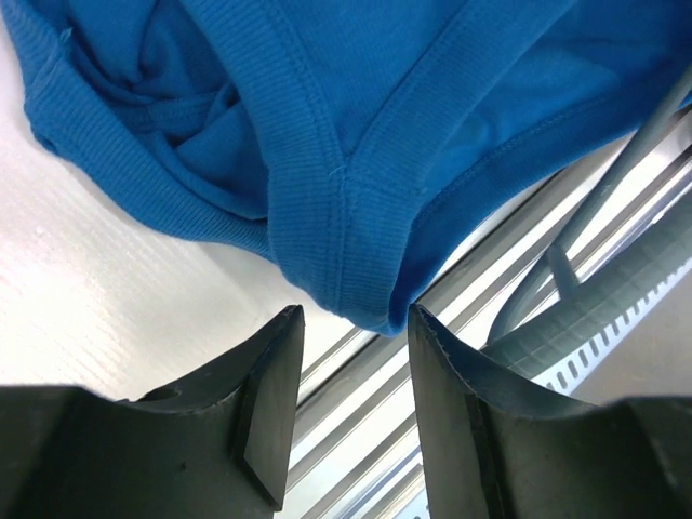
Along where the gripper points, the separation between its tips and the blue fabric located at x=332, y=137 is 1.1 in.
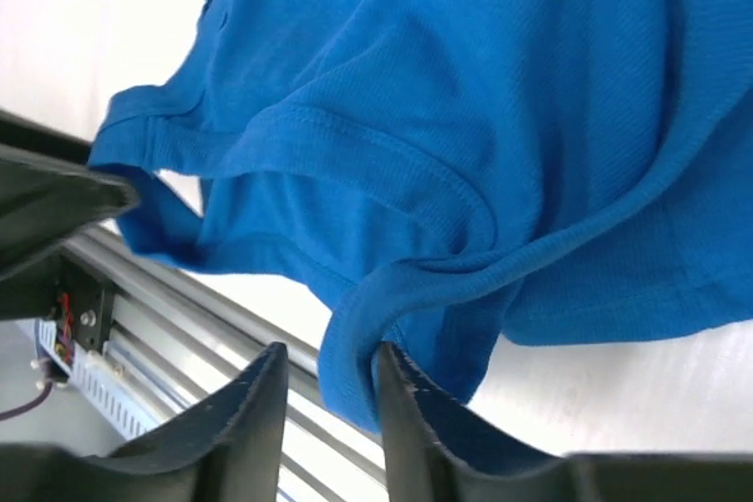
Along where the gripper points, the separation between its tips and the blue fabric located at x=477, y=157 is 2.4 in.
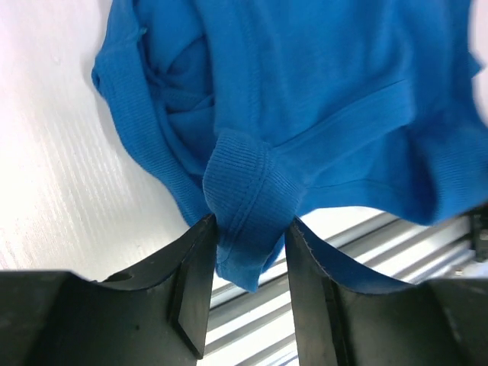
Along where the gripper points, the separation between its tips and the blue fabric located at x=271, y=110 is 1.9 in.
